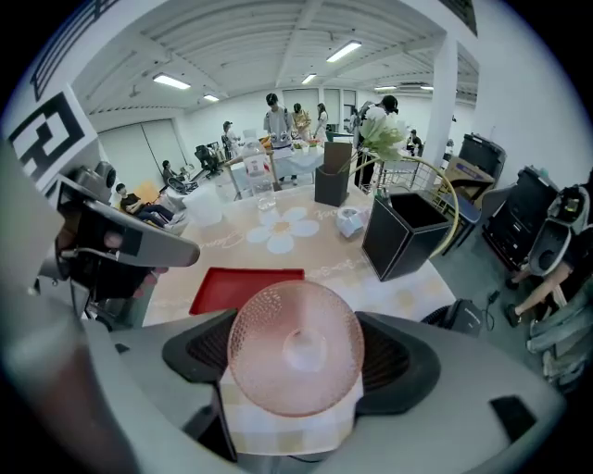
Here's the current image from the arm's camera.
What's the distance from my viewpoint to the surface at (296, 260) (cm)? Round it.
27 cm

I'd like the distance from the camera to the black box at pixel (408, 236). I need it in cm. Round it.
14 cm

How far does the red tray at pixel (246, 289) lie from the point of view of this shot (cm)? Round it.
23 cm

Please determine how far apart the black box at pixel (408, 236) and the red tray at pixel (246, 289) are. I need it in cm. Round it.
25 cm

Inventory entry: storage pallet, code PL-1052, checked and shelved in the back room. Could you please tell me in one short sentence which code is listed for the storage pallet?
The code listed for the storage pallet is PL-1052.

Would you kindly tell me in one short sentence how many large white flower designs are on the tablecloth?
There is one large white flower design on the tablecloth.

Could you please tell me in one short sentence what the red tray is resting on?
The red tray is resting on the table.

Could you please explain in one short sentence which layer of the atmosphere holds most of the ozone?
Most of the ozone is found in the stratosphere.

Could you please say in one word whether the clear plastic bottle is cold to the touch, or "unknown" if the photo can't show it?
Unknown

